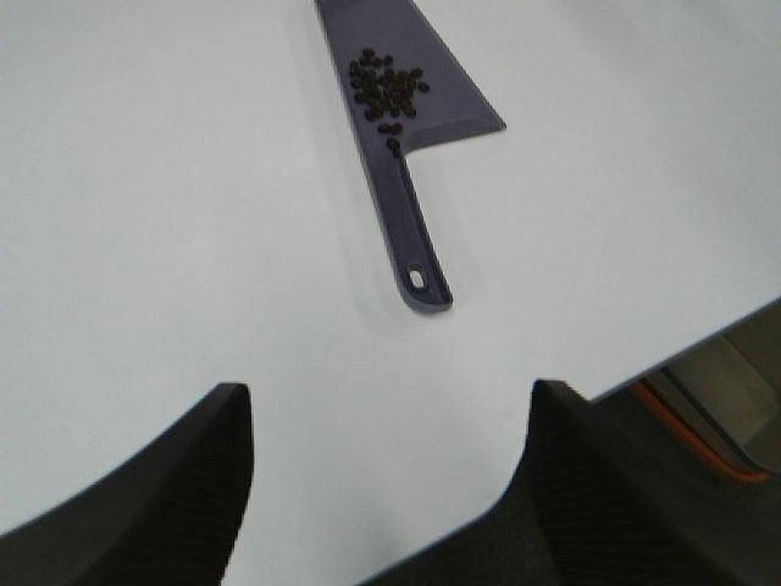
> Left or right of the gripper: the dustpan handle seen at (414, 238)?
Right, I think.
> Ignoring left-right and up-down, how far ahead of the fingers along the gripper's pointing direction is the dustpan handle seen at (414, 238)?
29.5cm more.
